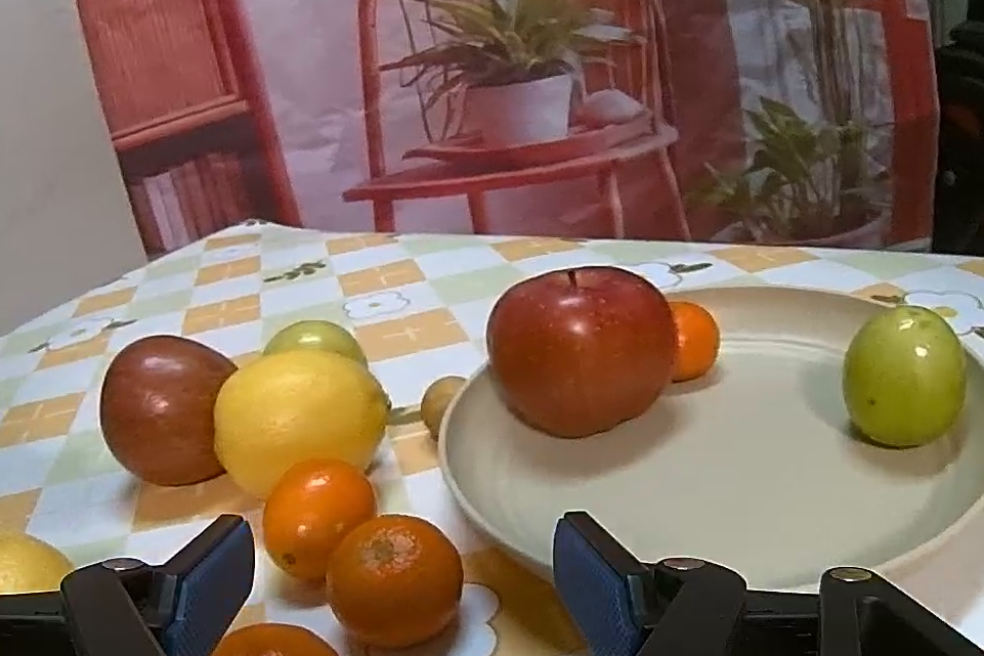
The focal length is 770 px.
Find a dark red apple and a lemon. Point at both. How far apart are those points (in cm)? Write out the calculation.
Dark red apple: at (161, 406), depth ≈ 28.8 cm
Lemon: at (299, 417), depth ≈ 26.1 cm
Offset in the image plane ≈ 5.9 cm
Depth offset = 28.8 - 26.1 = 2.7 cm
Straight-line distance = sqrt(offset in the image plane^2 + depth offset^2) = sqrt(5.9^2 + 2.7^2) = 6.5 cm
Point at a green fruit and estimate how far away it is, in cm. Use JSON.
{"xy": [903, 376], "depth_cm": 20.5}
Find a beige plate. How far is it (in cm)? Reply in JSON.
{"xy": [724, 504], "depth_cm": 22.6}
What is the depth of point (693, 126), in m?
0.987
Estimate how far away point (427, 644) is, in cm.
20.6
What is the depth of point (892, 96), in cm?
98.0
